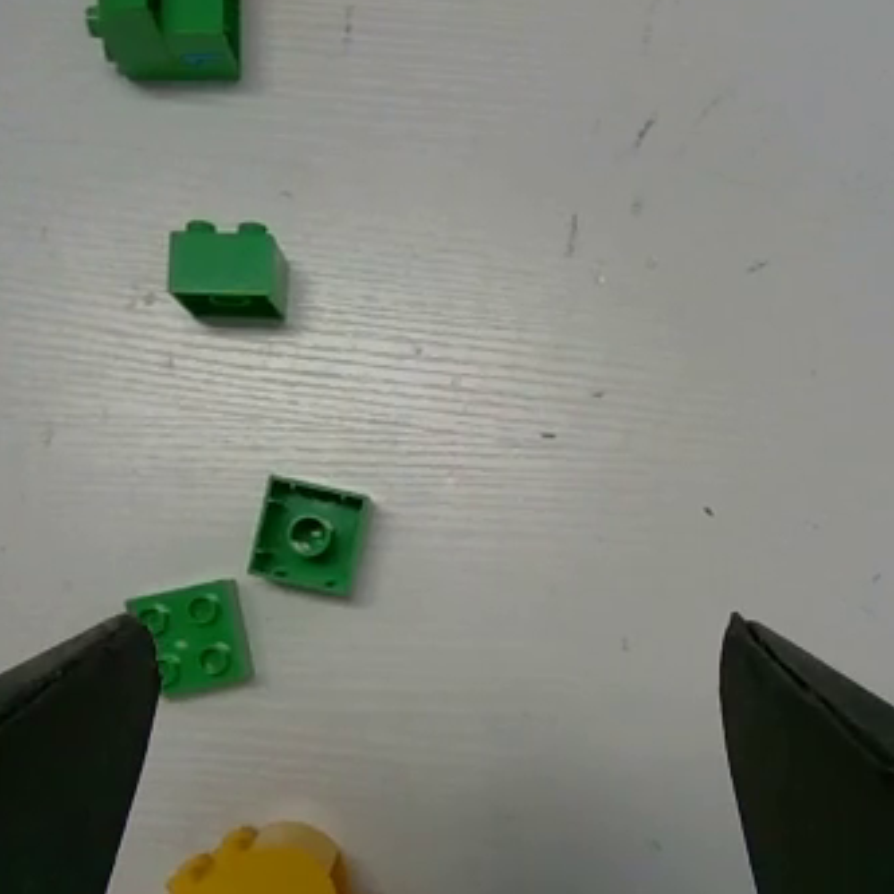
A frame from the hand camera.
### Whether the green lego at (310,535) is to the gripper's right.
(A) No
(B) Yes
(A) No

### How far ahead of the fingertips is the green lego at (310,535), measured along the gripper's pointing direction?
(A) 0.124 m
(B) 0.255 m
(A) 0.124 m

